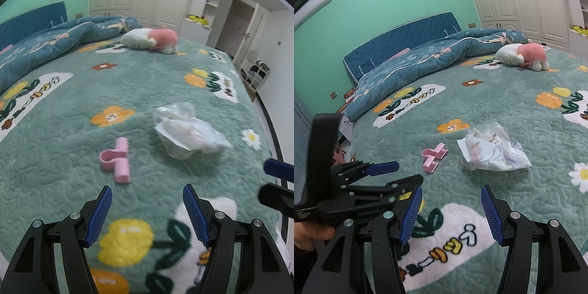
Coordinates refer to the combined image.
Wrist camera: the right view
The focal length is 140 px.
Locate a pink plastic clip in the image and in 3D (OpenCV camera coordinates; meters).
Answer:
(433, 157), at (-0.016, 0.021, 0.289)

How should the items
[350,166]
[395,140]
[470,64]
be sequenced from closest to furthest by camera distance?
[350,166] → [395,140] → [470,64]

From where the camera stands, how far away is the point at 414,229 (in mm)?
214

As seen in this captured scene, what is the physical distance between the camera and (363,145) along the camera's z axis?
0.48 metres

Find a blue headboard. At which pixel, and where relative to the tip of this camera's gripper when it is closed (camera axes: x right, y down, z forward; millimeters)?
(400, 47), offset (-581, -1402, 1366)

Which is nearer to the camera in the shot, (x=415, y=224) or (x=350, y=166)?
(x=350, y=166)

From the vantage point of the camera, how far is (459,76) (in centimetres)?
61.3

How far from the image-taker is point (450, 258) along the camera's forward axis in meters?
0.16

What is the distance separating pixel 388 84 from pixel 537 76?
74.6cm

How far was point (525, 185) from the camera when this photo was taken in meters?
0.20

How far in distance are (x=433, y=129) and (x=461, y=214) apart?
0.24 metres

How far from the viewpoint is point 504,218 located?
7.1 cm

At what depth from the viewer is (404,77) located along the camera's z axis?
28.23 inches

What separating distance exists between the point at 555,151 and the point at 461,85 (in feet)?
1.43

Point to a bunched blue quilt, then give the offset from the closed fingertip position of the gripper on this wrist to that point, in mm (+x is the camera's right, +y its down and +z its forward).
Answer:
(427, 58), offset (-102, -598, 628)

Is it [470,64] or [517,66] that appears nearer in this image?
[517,66]

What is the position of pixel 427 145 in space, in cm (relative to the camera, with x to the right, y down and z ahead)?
(-3.3, -0.5, 34.7)

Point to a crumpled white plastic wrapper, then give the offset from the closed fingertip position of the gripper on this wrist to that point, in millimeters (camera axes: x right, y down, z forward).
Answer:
(492,148), offset (67, -39, 71)

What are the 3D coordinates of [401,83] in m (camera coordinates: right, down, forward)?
(-0.228, -0.367, 0.725)

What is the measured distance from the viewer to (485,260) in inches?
5.48

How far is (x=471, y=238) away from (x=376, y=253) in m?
0.17
